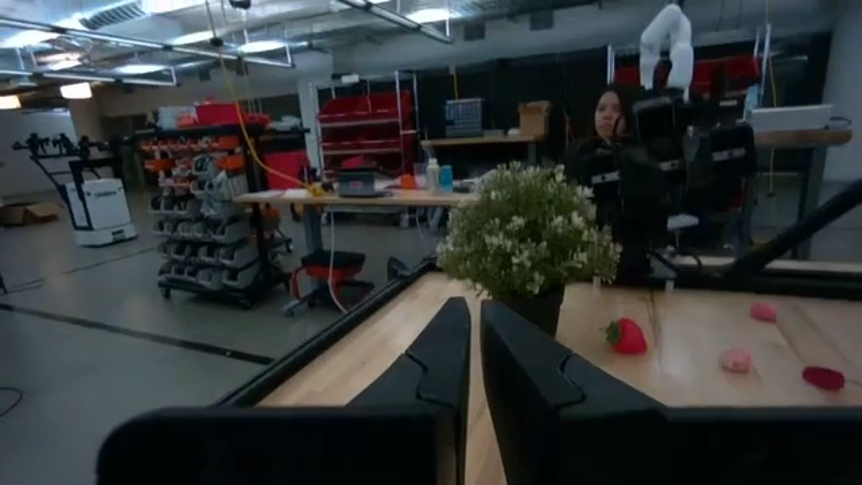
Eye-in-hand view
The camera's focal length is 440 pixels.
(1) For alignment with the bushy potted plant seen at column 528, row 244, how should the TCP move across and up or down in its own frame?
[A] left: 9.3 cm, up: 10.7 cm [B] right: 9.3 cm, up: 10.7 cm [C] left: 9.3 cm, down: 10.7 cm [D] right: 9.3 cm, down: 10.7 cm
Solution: [D] right: 9.3 cm, down: 10.7 cm
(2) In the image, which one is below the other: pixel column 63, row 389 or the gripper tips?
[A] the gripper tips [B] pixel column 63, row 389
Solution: [B] pixel column 63, row 389
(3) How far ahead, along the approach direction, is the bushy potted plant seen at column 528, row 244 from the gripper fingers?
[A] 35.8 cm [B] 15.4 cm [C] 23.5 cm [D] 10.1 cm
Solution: [A] 35.8 cm
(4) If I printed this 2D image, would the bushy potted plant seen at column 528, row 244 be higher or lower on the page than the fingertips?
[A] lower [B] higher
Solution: [B] higher
